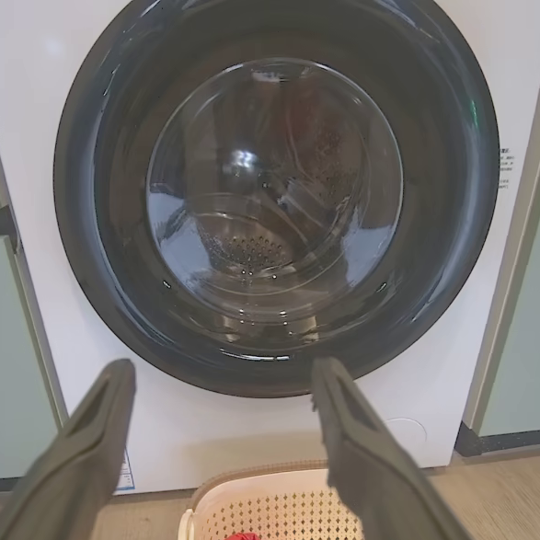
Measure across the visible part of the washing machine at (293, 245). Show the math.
Real span ~ 58.4 cm
Endpoints: (21, 245), (503, 245)
Apparent span = 503 - 21 = 482 px
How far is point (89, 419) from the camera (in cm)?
9.0
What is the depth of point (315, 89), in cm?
47.1
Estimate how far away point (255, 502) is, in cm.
60.7
